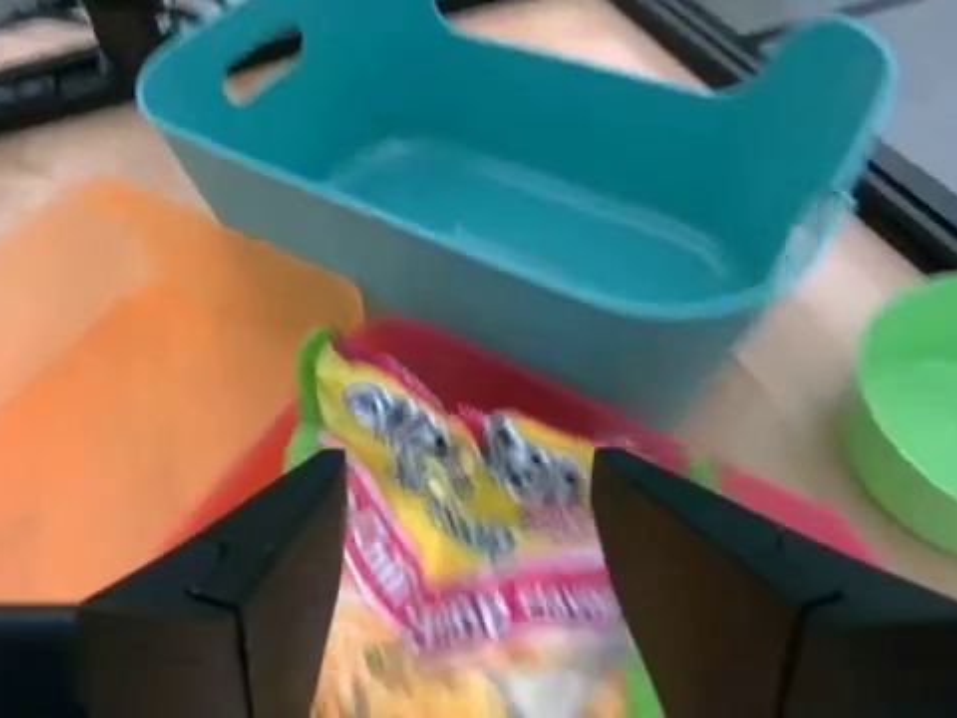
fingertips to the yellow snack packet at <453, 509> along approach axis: 5.3 cm
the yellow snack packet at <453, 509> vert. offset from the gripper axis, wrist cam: 4.3 cm down
